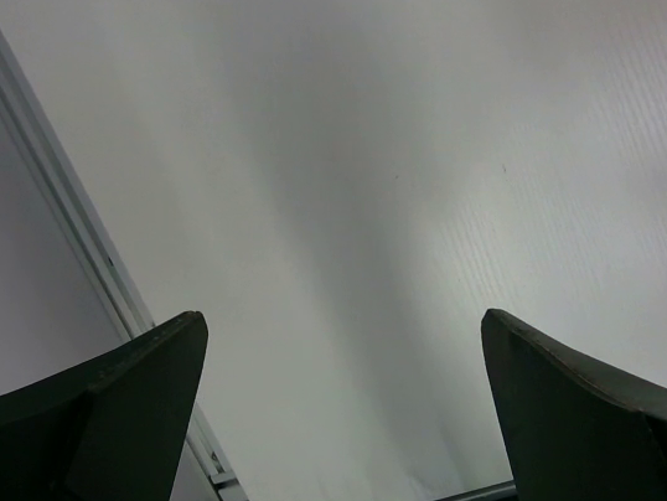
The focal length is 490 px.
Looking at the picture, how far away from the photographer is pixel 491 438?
439mm

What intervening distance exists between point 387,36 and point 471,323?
0.808 ft

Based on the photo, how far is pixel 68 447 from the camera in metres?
0.077

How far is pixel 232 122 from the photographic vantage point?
0.416 meters

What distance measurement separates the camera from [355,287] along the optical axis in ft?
1.410

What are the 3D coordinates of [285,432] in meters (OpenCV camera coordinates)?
(-0.047, 0.180, 0.475)

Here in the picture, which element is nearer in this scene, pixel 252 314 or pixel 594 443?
pixel 594 443

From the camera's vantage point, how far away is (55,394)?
83 mm

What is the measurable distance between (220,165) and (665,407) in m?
0.397

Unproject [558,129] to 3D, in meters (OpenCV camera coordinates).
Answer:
(0.174, -0.094, 0.373)

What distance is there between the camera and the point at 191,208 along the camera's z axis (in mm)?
440

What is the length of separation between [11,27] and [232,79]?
0.208 metres

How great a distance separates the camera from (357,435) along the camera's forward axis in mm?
463

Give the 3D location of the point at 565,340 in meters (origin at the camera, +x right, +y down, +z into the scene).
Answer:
(0.198, 0.077, 0.408)

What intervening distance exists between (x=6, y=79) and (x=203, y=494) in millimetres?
468

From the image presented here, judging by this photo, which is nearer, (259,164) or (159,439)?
(159,439)

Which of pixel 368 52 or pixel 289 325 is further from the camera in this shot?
pixel 289 325

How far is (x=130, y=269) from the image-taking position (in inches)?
18.27

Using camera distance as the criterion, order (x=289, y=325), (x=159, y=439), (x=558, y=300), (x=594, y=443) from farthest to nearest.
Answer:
(x=289, y=325), (x=558, y=300), (x=159, y=439), (x=594, y=443)

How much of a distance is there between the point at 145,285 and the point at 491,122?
344 millimetres

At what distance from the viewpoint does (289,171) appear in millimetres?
417

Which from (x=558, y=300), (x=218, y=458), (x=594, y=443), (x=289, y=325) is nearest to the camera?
(x=594, y=443)

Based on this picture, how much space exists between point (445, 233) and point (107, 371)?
343 mm
